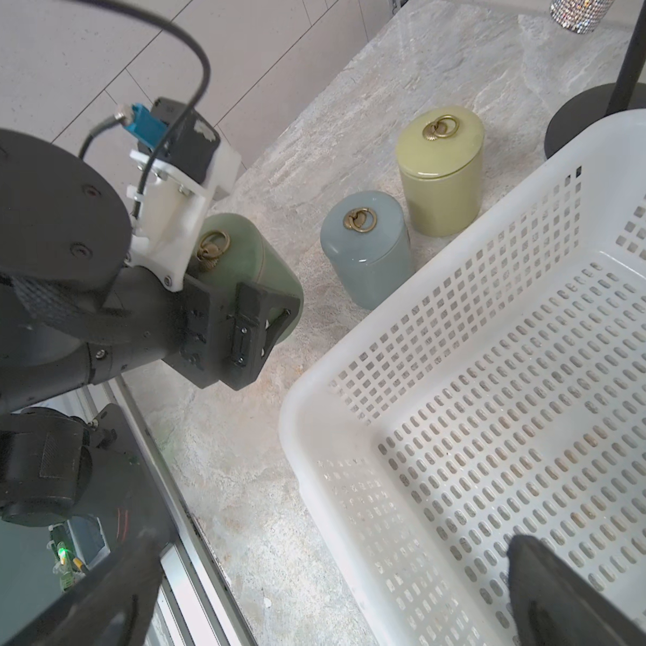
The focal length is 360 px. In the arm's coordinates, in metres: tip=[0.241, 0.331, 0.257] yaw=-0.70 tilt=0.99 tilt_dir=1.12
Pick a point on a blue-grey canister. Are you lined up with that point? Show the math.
Blue-grey canister: pixel (365, 252)
Going straight down, the gripper lands at: (437, 542)
Gap right in the image ≈ -0.026 m
Gap up in the image ≈ 0.209 m
Image right, in the arm's axes = (cos(yaw), sin(yaw)) = (cos(-0.70), sin(-0.70)) = (0.765, -0.644)
Image up, in the arm's axes = (-sin(yaw), cos(yaw)) = (0.644, 0.765)
Move = gap right · image right + gap up · image up = -0.026 · (0.765, -0.644) + 0.209 · (0.644, 0.765) = (0.115, 0.177) m
Goal = tip + move = (0.241, 0.331) + (0.115, 0.177) = (0.356, 0.508) m
Length of the move = √(0.115² + 0.177²) = 0.211 m
Lined up (within 0.02 m)? 0.211 ≥ 0.02, so no
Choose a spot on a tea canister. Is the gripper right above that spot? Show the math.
Tea canister: pixel (259, 262)
Going straight down, the gripper lands at: (437, 542)
Gap right in the image ≈ -0.080 m
Gap up in the image ≈ 0.156 m
Image right, in the arm's axes = (cos(yaw), sin(yaw)) = (cos(-0.70), sin(-0.70)) = (0.765, -0.644)
Image up, in the arm's axes = (-sin(yaw), cos(yaw)) = (0.644, 0.765)
Move = gap right · image right + gap up · image up = -0.080 · (0.765, -0.644) + 0.156 · (0.644, 0.765) = (0.039, 0.171) m
Goal = tip + move = (0.241, 0.331) + (0.039, 0.171) = (0.280, 0.502) m
Length of the move = √(0.039² + 0.171²) = 0.175 m
Lined up (within 0.02 m)? 0.175 ≥ 0.02, so no
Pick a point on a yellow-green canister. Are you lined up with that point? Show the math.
Yellow-green canister: pixel (440, 174)
Going straight down, the gripper lands at: (437, 542)
Gap right in the image ≈ 0.047 m
Gap up in the image ≈ 0.271 m
Image right, in the arm's axes = (cos(yaw), sin(yaw)) = (cos(-0.70), sin(-0.70)) = (0.765, -0.644)
Image up, in the arm's axes = (-sin(yaw), cos(yaw)) = (0.644, 0.765)
Move = gap right · image right + gap up · image up = 0.047 · (0.765, -0.644) + 0.271 · (0.644, 0.765) = (0.210, 0.177) m
Goal = tip + move = (0.241, 0.331) + (0.210, 0.177) = (0.451, 0.508) m
Length of the move = √(0.210² + 0.177²) = 0.275 m
Lined up (within 0.02 m)? 0.275 ≥ 0.02, so no
